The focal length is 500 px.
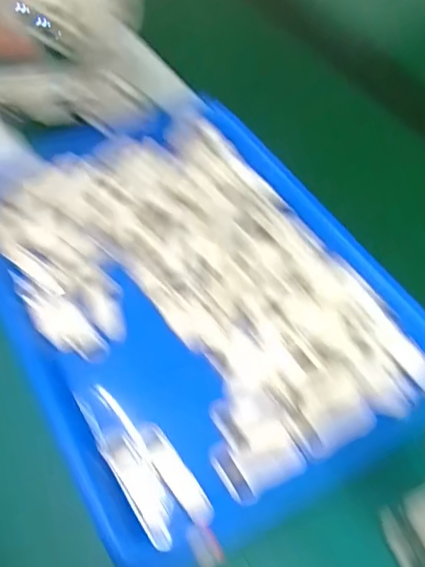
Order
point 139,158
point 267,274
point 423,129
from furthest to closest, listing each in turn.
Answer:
point 423,129 > point 139,158 > point 267,274

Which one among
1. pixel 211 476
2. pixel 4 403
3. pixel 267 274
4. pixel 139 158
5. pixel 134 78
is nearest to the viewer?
pixel 211 476

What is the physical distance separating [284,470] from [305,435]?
2.6cm

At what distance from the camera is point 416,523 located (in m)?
0.25

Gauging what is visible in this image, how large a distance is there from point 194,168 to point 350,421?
0.25 m

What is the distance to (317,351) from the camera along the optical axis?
0.34 m

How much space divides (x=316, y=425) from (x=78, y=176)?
275 mm

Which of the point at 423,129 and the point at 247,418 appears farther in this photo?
the point at 423,129

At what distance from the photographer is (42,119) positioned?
503 mm

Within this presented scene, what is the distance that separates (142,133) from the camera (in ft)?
1.49

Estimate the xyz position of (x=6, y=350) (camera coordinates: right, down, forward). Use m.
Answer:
(-0.233, 0.078, 0.561)

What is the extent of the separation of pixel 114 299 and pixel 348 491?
0.687 ft

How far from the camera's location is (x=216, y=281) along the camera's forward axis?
367 millimetres

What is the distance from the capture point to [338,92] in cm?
85.2

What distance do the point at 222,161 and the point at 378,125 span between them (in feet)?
1.55

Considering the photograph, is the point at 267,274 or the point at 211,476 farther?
the point at 267,274

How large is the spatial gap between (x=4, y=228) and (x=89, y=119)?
133 millimetres

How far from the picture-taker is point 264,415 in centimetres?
31.7

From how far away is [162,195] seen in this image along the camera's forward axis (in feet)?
1.36

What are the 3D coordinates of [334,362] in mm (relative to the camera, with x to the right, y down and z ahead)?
(81, 54, 333)

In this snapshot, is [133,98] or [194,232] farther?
[133,98]

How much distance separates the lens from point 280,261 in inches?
14.69

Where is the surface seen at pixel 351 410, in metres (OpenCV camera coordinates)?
(0.088, 0.082, 0.316)
